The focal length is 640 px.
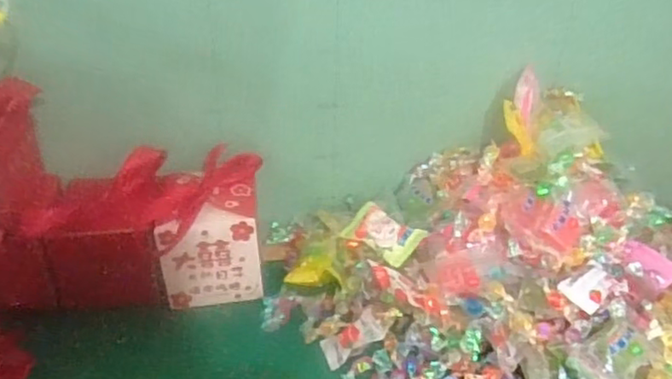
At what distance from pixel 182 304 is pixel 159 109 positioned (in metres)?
0.167

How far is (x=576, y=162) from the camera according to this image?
53.6 cm

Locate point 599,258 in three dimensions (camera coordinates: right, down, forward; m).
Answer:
(0.214, 0.056, 0.521)

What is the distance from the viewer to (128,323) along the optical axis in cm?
53.2

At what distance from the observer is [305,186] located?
0.617 m

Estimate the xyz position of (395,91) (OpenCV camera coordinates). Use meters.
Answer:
(0.054, -0.088, 0.581)

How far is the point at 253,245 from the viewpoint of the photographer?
20.96 inches

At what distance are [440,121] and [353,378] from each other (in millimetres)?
250

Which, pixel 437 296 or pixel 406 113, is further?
pixel 406 113

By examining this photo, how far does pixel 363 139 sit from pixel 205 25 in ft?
0.575

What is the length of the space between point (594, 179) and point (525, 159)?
0.059 meters

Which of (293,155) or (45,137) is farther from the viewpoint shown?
(293,155)

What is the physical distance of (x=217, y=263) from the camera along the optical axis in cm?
53.7

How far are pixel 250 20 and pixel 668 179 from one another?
46.5 centimetres

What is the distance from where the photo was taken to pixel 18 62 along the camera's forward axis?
1.658ft

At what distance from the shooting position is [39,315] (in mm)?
492

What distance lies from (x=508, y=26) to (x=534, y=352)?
0.276m

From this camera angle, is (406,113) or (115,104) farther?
(406,113)

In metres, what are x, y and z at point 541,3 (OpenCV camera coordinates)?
(0.177, -0.160, 0.555)

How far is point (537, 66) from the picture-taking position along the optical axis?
57.9 cm

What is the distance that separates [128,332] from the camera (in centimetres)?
52.7
